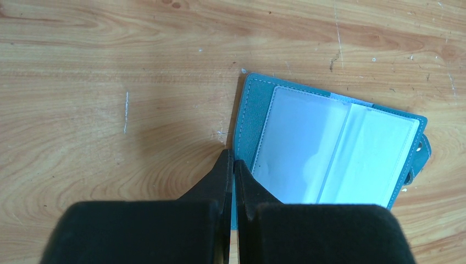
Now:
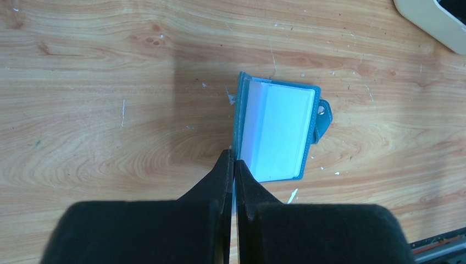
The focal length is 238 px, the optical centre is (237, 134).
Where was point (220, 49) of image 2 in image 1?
[268, 19]
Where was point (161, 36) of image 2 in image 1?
out of view
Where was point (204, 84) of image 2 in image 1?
[243, 70]
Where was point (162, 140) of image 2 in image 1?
[184, 152]
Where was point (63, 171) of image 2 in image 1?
[36, 201]
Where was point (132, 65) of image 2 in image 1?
[140, 39]
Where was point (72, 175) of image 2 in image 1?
[50, 206]
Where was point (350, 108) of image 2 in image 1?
[427, 105]
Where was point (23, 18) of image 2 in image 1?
out of view
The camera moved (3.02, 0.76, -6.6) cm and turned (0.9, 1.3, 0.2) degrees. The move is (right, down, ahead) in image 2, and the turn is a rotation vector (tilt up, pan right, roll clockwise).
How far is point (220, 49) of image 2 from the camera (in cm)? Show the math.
In image 1: (268, 19)
Lens distortion: small
Corrected for the turn = (268, 19) rotated by (-0.9, -1.3, -0.2) degrees = (262, 24)
Parallax in x = 262 - 220 = 42 px
Pixels from centre = 262 - 237 = 25 px
Depth = (focal length * move right - pixels from centre * move ahead) / parallax = (238 * 3.02 - 25 * (-6.6)) / 42 = (718.76 - (-165)) / 42 = 883.76 / 42 = 21.0 cm
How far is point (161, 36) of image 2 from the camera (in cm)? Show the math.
In image 1: out of view, so can't triangulate
Depth ≈ 19.0 cm
